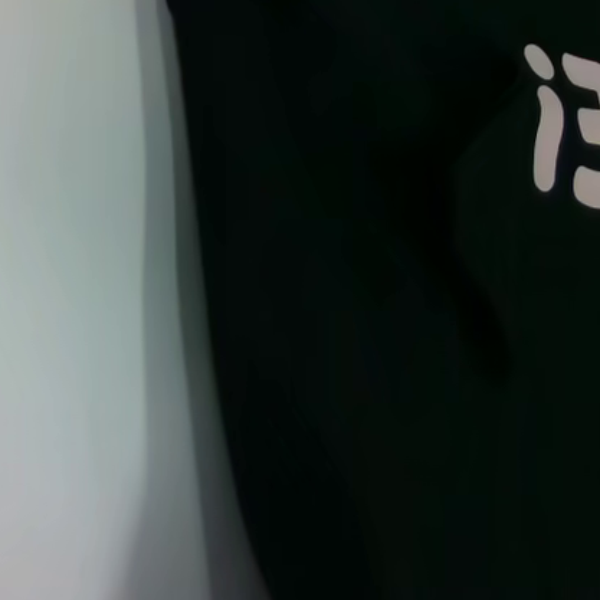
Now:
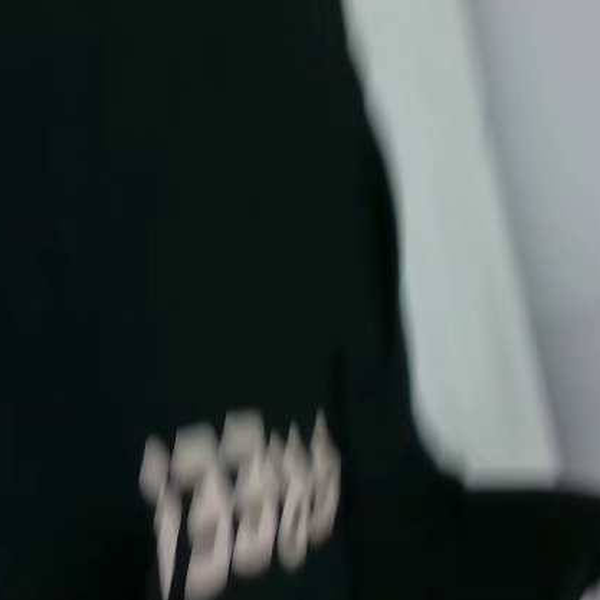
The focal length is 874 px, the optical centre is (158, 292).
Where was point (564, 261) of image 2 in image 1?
out of view
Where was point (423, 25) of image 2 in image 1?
out of view
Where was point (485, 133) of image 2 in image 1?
out of view
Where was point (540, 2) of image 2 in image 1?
out of view
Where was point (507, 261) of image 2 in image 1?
out of view
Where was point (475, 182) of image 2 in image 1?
out of view
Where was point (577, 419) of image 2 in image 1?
out of view
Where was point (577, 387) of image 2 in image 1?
out of view
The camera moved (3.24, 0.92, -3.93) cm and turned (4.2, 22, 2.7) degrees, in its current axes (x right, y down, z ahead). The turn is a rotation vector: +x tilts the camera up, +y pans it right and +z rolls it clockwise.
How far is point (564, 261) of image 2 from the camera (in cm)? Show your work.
Same point in image 1: out of view, so can't triangulate
Estimated depth ≈ 90.7 cm
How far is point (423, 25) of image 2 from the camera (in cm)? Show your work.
Same point in image 1: out of view, so can't triangulate
Estimated depth ≈ 83.7 cm
